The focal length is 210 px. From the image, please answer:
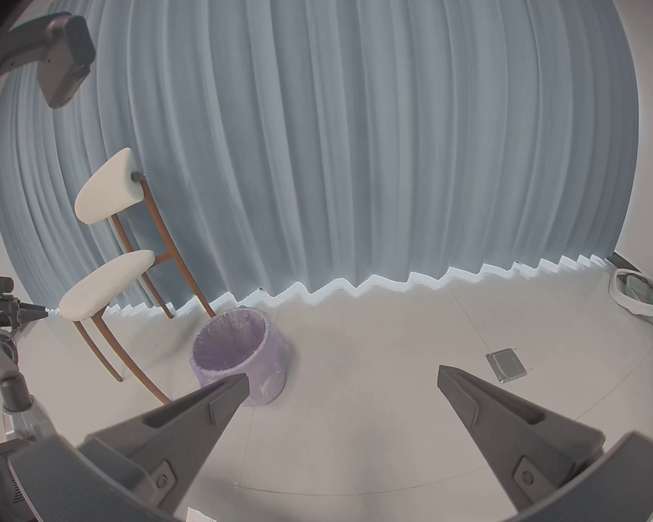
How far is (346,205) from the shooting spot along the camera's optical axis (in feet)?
2.54

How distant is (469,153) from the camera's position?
2.096 ft

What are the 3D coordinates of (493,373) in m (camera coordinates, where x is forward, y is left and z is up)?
(0.483, -0.527, -0.356)

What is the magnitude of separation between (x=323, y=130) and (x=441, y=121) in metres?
0.42

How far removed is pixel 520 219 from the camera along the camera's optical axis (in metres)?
0.73

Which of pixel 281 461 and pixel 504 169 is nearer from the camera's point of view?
pixel 281 461

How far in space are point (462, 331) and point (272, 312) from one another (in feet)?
2.63

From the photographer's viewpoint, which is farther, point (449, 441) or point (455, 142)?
point (455, 142)

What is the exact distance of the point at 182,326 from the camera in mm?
908

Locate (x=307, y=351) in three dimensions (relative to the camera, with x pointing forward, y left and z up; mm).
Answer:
(706, 72, -323)

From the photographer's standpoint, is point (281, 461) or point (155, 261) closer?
point (281, 461)

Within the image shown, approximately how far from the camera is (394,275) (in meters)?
0.93

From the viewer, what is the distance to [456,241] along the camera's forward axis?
836 mm

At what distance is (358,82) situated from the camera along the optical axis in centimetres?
57.3

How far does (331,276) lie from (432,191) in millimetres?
586

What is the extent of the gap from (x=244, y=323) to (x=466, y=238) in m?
0.96

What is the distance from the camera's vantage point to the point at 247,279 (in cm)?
98.5

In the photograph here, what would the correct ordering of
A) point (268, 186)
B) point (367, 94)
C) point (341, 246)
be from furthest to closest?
1. point (341, 246)
2. point (268, 186)
3. point (367, 94)

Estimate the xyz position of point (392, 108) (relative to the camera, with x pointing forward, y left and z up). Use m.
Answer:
(0.593, -0.212, 0.519)

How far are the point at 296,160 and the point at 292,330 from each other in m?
0.64

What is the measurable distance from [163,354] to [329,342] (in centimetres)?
76.2

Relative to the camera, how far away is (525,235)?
2.507 ft

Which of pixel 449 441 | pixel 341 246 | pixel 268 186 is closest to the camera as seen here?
pixel 449 441
